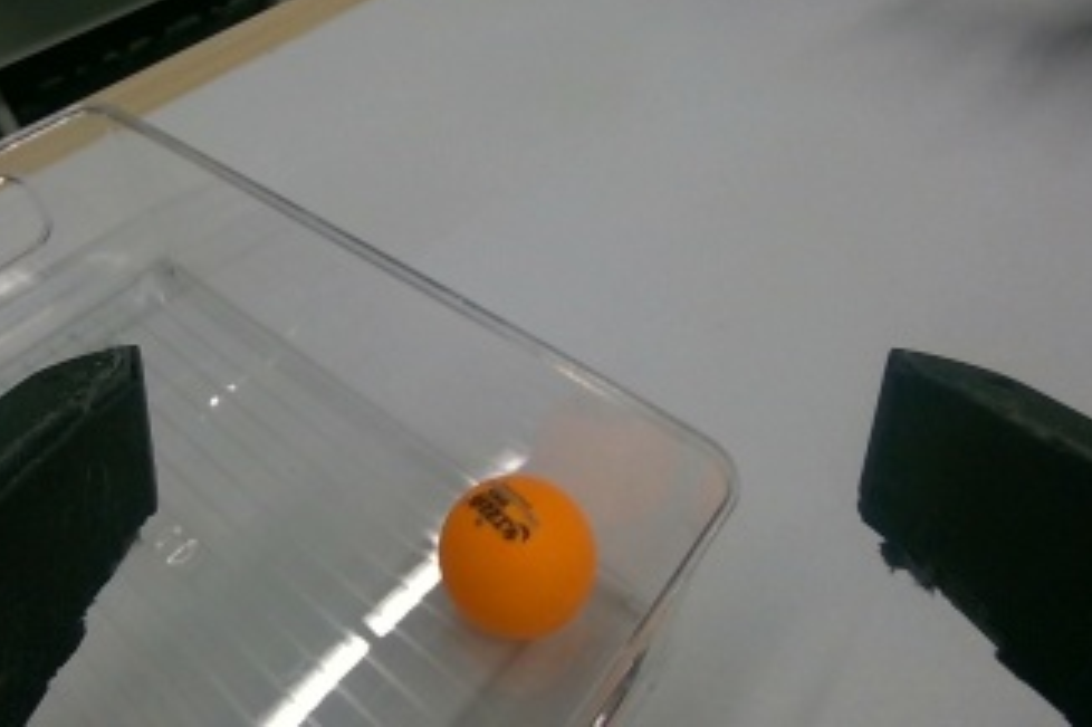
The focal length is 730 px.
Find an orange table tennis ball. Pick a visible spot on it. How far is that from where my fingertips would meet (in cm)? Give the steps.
Where the fingertips would meet: at (504, 373), depth ≈ 11.4 cm
Orange table tennis ball: at (514, 541), depth ≈ 17.4 cm
Forward = object depth − fingertip depth = 17.4 − 11.4 = 6.0 cm
Right of the fingertips ≈ 0.8 cm
Down from the fingertips ≈ 4.4 cm
Distance = √(forward² + right² + down²) = √(6.0² + 0.8² + 4.4²) = 7.5 cm
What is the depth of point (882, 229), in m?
0.309
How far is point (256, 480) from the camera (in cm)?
24.5
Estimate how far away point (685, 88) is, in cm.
40.8
